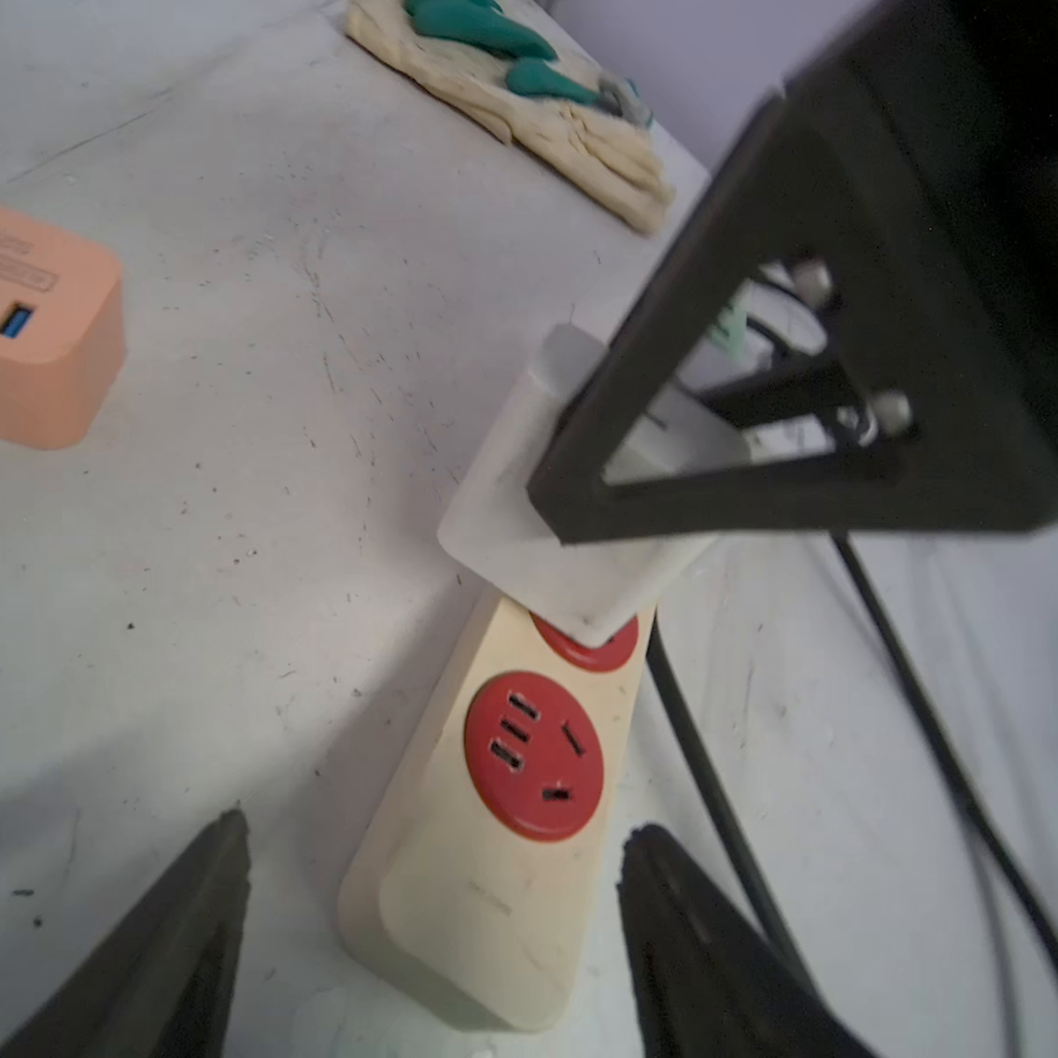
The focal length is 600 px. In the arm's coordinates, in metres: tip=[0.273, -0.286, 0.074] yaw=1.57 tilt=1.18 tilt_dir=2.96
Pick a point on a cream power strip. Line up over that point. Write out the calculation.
Cream power strip: at (466, 890)
Where the gripper would land: (388, 890)
Gap right in the picture ~ 0.016 m
Gap up in the picture ~ 0.001 m
Picture right, in the arm's axes = (cos(yaw), sin(yaw)) = (cos(1.57), sin(1.57)) = (0.001, 1.000)
Picture up, in the arm's axes = (-sin(yaw), cos(yaw)) = (-1.000, 0.001)
Move = gap right * picture right + gap up * picture up = 0.016 * (0.001, 1.000) + 0.001 * (-1.000, 0.001) = (-0.001, 0.016) m
New position = tip + move = (0.273, -0.286) + (-0.001, 0.016) = (0.272, -0.270) m
Length of the move = sqrt((-0.001)**2 + 0.016**2) = 0.016 m
Lined up before the move (within 0.02 m)? 0.016 < 0.02, so yes
